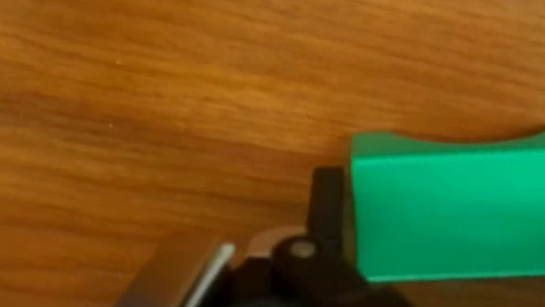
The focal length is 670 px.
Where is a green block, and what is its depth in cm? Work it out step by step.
Position in the image: (490, 218)
Opposite edges: (486, 142), (491, 278)
Apparent span = √((491 - 486)² + (278 - 142)²) = 136 px
True span ≈ 3.1 cm
Depth = focal length × true span / apparent span = 670 × 3.1 / 136 = 15.3 cm
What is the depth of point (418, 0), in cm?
16.9
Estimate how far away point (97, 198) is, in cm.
17.9
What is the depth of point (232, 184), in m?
0.178
